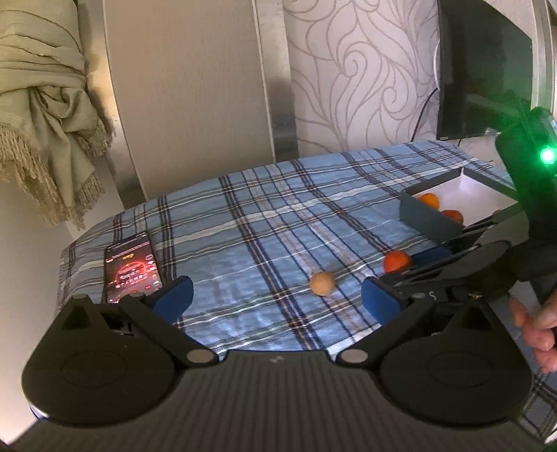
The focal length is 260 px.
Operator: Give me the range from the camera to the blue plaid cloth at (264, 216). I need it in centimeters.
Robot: Measured from the camera, the blue plaid cloth at (264, 216) is 36.8 centimeters away.
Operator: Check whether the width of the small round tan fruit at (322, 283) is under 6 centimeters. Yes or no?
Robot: yes
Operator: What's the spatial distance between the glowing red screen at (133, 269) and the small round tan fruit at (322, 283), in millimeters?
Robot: The distance of the glowing red screen at (133, 269) from the small round tan fruit at (322, 283) is about 227 millimeters.
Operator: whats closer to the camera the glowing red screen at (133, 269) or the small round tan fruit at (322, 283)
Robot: Checking the glowing red screen at (133, 269) against the small round tan fruit at (322, 283), the one with less depth is the small round tan fruit.
